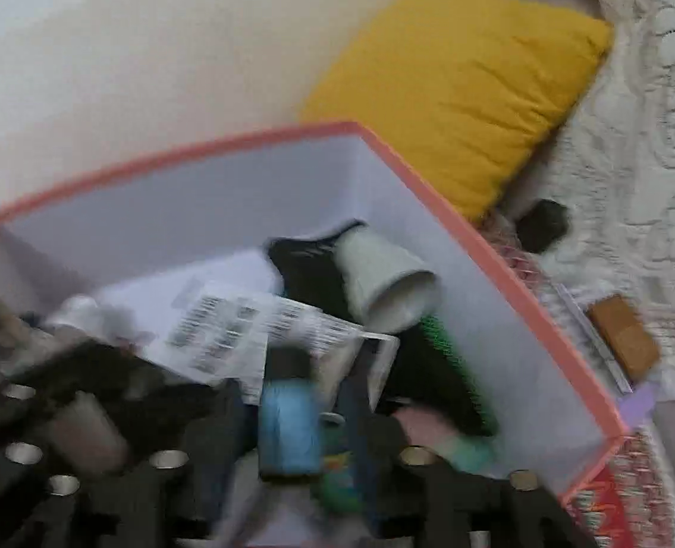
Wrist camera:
Does the spot at (52, 112) sit beyond the 1000 mm mark from the camera?
=> No
Please report the distance between the lens and the spot at (123, 280).
=> Somewhere near 308 mm.
Estimate the real-world distance between the spot at (316, 216) and the spot at (123, 280).
=> The distance is about 199 mm.
Does the spot at (510, 448) lie farther from the camera than the spot at (399, 0)?
=> No
